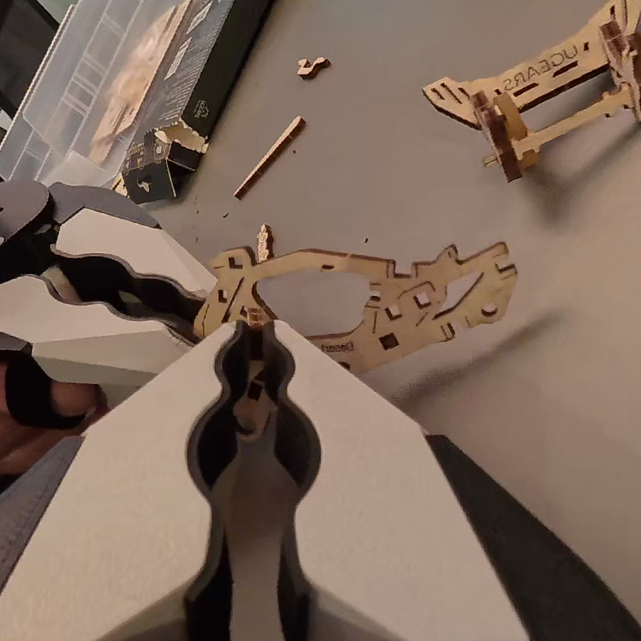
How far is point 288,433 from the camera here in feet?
0.336

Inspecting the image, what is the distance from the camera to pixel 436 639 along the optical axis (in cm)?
6.3

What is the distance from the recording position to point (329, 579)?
0.225 feet

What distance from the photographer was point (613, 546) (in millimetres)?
111

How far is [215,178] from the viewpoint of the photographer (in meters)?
0.367

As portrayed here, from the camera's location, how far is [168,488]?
7.9 cm

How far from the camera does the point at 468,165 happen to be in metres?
0.195

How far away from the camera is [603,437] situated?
0.403ft
